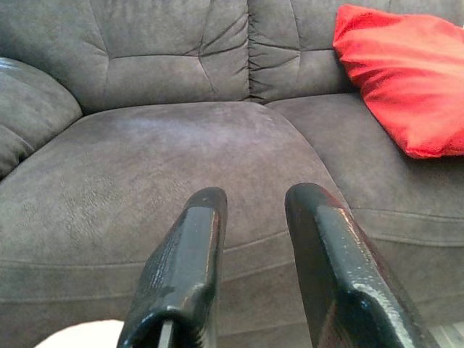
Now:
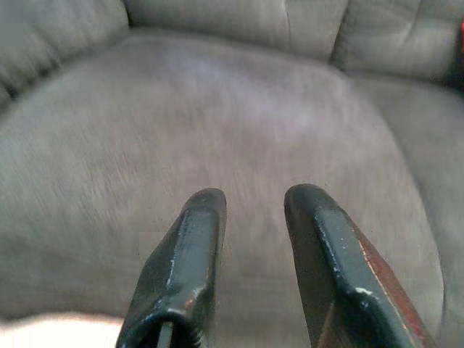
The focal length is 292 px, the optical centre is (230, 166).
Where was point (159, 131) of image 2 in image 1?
[116, 169]
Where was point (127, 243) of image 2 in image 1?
[107, 248]
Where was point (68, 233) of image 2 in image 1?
[60, 252]
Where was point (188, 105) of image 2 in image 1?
[135, 148]
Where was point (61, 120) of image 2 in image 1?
[40, 180]
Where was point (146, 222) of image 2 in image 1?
[117, 228]
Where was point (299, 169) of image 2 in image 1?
[224, 167]
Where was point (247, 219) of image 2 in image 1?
hidden
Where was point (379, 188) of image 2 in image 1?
[288, 166]
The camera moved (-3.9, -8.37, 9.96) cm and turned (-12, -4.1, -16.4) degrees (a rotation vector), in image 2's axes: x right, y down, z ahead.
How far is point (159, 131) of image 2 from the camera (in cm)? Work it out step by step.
In image 1: (116, 169)
Lens distortion: small
Without the rotation = (116, 169) rotated by (12, 4.1, 16.4) degrees = (149, 79)
Parallax in y = 79 - 131 = -52 px
Pixels from centre = 79 - 166 = -87 px
Depth = (focal length · move down - pixels from centre · move ahead) / parallax = (292 · (-8.37) - (-87) · 9.96) / (-52) = (-2444.04 - (-866.52)) / (-52) = -1577.52 / (-52) = 30.3 cm
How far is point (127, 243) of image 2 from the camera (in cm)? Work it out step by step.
In image 1: (107, 248)
Lens distortion: small
Without the rotation = (107, 248) rotated by (12, 4.1, 16.4) degrees = (125, 151)
Parallax in y = 151 - 243 = -92 px
Pixels from centre = 151 - 166 = -15 px
Depth = (focal length · move down - pixels from centre · move ahead) / parallax = (292 · (-8.37) - (-15) · 9.96) / (-92) = (-2444.04 - (-149.4)) / (-92) = -2294.64 / (-92) = 24.9 cm
